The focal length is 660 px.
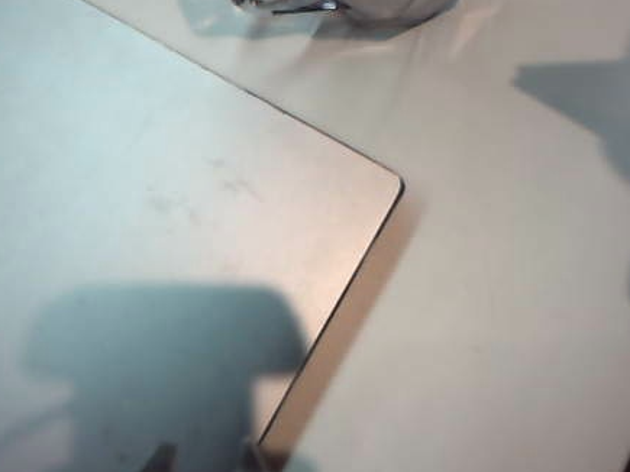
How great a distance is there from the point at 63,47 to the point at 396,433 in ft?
0.562

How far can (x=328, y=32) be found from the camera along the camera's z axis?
9.42 inches

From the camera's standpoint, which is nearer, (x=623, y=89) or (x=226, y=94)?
(x=226, y=94)

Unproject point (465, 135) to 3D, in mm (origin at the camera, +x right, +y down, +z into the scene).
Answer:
(53, -36, 235)

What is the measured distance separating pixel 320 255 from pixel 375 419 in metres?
0.059

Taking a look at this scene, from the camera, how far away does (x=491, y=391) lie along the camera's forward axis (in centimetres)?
22.5

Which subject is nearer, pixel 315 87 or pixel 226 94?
pixel 226 94

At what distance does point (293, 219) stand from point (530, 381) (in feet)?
0.313

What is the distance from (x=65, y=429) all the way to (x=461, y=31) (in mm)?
191

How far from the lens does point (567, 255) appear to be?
0.756 ft

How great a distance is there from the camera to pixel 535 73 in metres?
0.238

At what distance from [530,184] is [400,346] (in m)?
0.072

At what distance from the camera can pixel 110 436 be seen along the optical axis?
0.203m

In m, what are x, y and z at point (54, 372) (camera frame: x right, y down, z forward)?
(-0.082, 0.043, 0.205)

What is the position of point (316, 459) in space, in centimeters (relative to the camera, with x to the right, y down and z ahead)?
(0.0, 7.4, 22.2)

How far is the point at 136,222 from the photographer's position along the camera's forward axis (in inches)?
8.28

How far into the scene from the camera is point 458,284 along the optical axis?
229mm

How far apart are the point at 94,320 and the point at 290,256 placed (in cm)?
6.5

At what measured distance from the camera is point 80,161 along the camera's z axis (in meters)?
0.212

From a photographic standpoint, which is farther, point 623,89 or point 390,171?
point 623,89

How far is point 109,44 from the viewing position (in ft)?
0.712
